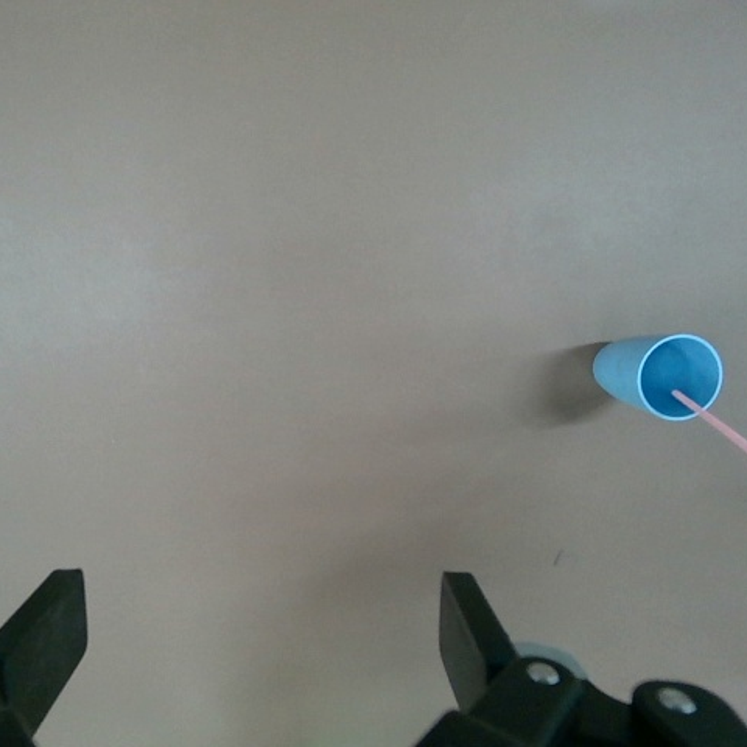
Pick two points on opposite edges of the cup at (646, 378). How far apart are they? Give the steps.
Physical span ≈ 11.3 cm
Opposite edges: (595, 378), (722, 378)
Span in the image = 722 - 595 = 127 px
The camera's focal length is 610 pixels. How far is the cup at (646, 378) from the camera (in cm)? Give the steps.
Distance = focal length * physical span / span in the image = 610 * 11.3 / 127 = 54.3 cm
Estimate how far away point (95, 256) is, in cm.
60.4
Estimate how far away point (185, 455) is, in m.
0.63
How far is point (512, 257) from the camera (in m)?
0.62
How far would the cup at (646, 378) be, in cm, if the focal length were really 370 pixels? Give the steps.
Distance = focal length * physical span / span in the image = 370 * 11.3 / 127 = 32.9 cm
